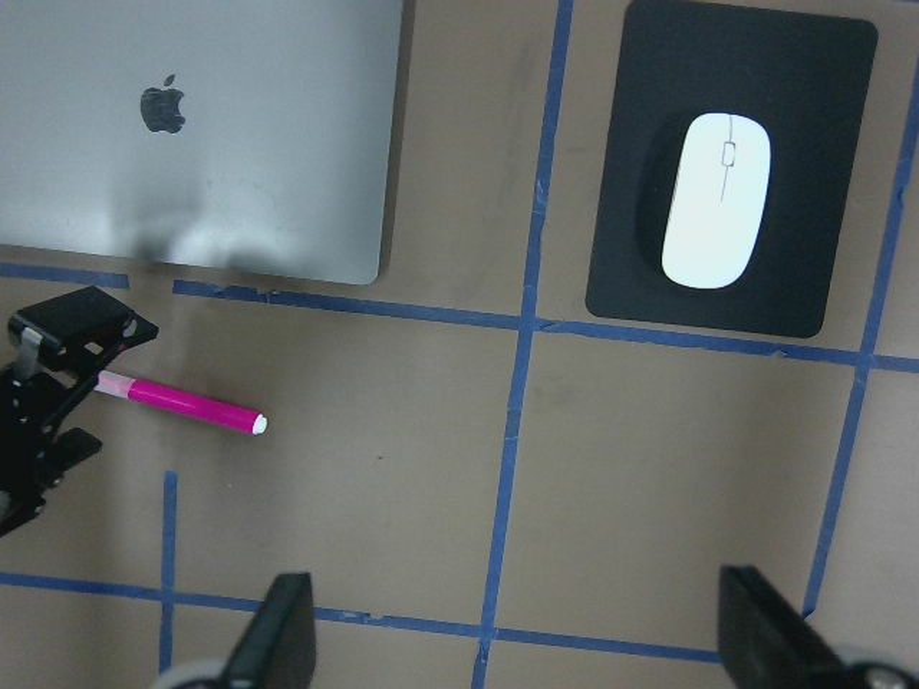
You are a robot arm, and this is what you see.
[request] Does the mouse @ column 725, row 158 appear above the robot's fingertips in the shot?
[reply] Yes.
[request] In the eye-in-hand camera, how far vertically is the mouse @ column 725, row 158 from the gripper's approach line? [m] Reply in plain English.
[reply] 0.152 meters up relative to the gripper axis.
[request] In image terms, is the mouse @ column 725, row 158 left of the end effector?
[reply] No
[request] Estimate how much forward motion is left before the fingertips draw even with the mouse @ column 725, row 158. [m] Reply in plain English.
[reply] 0.276 meters in the pointing direction.
